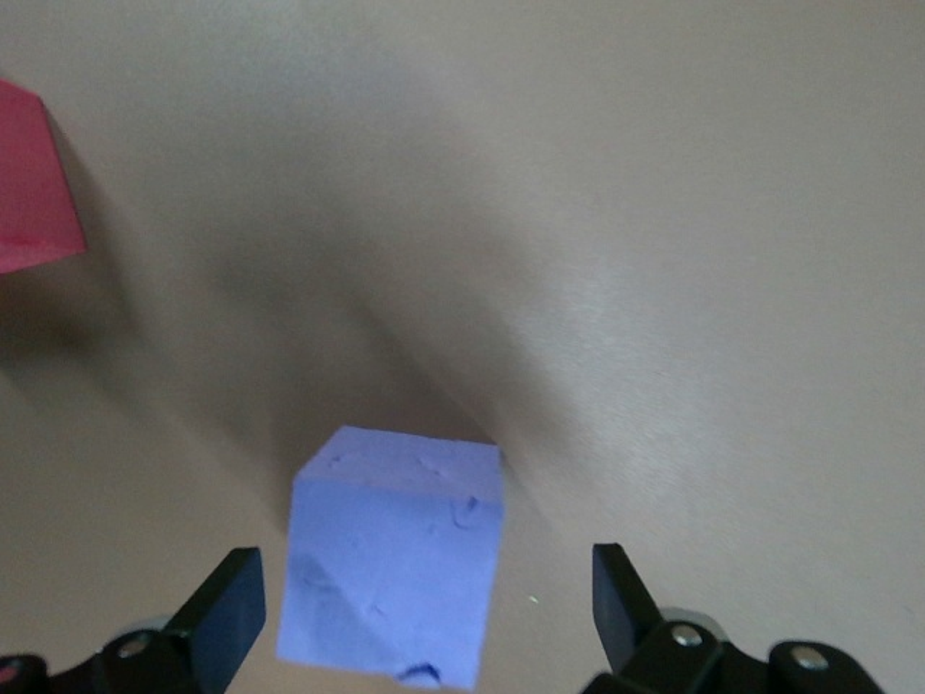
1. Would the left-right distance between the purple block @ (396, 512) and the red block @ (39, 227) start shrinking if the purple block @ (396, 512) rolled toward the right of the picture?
no
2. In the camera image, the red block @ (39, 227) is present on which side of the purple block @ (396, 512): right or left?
left
